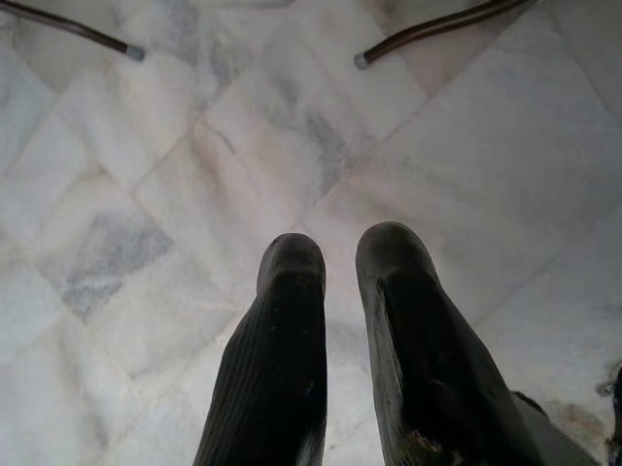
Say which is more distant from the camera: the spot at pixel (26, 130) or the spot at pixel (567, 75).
the spot at pixel (26, 130)
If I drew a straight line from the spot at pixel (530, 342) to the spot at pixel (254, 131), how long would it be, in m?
0.601 m
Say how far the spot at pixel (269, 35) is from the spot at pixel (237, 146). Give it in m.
0.221 m
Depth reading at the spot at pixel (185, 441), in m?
0.771 m
